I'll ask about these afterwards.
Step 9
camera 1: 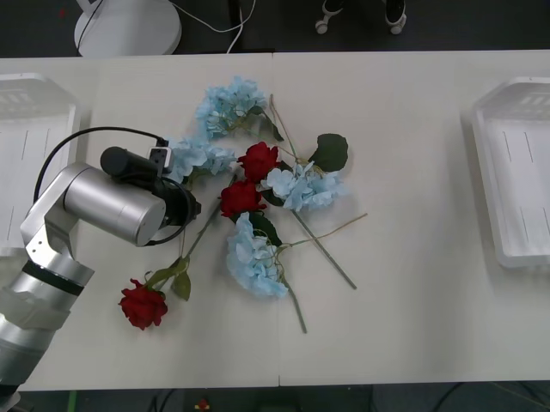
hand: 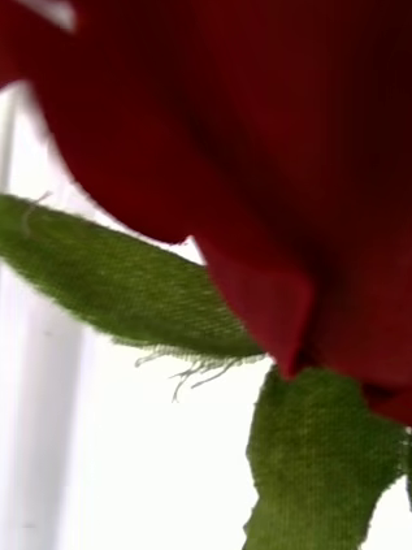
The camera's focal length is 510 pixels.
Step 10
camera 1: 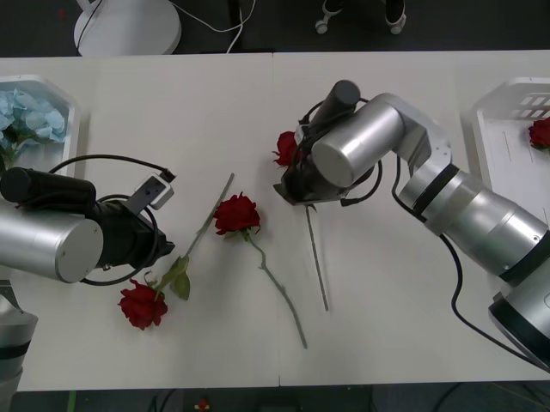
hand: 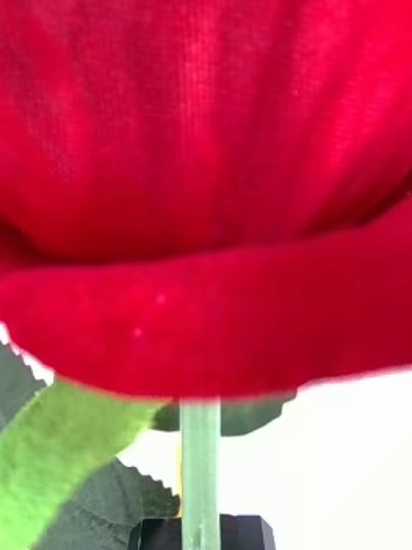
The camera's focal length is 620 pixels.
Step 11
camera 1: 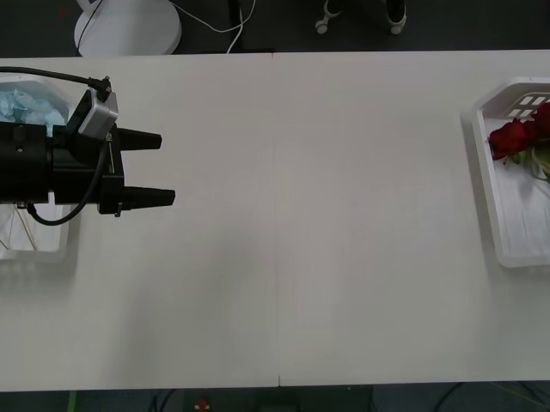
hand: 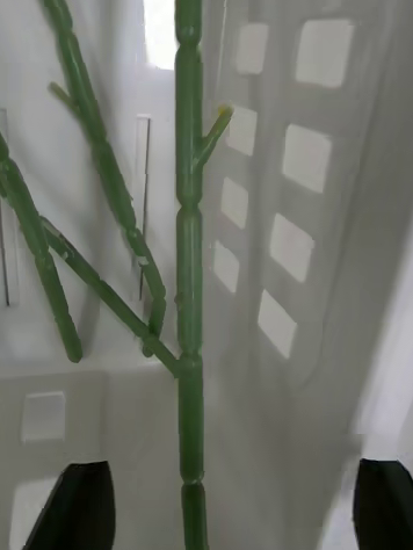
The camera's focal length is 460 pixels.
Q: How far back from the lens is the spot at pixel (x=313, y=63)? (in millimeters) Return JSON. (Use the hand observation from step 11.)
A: {"value_mm": 106}
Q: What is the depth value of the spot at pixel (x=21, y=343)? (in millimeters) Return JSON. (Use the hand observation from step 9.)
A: {"value_mm": 238}
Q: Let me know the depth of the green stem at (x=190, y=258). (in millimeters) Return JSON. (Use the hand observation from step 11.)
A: {"value_mm": 184}
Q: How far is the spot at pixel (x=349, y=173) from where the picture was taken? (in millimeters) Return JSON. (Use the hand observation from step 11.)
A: {"value_mm": 98}
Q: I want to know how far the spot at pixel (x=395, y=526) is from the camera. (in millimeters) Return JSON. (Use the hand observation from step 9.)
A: {"value_mm": 273}
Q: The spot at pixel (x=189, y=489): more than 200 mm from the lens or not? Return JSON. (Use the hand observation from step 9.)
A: {"value": true}
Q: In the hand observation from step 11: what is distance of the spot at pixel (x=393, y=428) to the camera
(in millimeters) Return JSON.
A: {"value_mm": 107}
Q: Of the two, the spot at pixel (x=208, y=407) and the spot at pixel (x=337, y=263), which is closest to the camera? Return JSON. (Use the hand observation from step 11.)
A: {"value": "spot at pixel (x=337, y=263)"}
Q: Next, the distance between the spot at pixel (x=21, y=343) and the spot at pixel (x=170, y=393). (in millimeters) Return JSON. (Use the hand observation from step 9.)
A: {"value_mm": 73}
